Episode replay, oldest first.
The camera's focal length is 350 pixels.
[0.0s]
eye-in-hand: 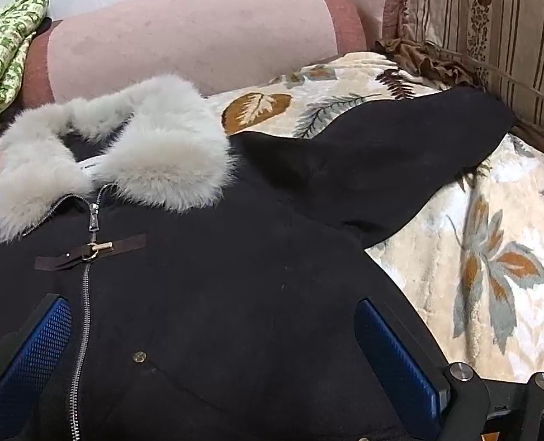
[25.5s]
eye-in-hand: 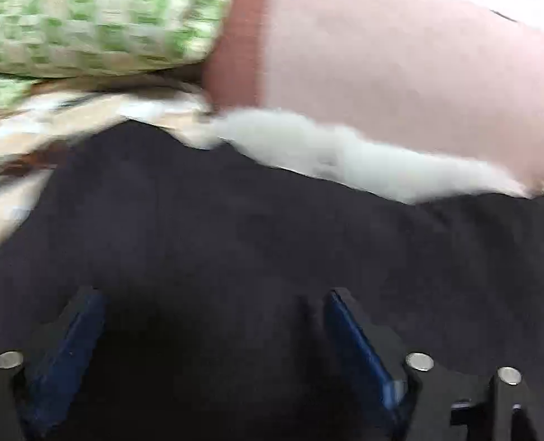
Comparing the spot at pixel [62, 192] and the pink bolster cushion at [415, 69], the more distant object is the pink bolster cushion at [415, 69].
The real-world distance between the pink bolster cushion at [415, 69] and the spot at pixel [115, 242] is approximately 16 in.
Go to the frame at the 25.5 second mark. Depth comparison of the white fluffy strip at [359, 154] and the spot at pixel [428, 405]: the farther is the white fluffy strip at [359, 154].
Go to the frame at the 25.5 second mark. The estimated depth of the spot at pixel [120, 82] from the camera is 17 in.
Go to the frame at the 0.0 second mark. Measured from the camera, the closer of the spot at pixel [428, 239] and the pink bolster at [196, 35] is the spot at pixel [428, 239].
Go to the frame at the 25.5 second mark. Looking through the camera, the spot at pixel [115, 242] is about 6 in away.
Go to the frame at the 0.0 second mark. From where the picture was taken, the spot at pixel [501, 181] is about 14 in away.
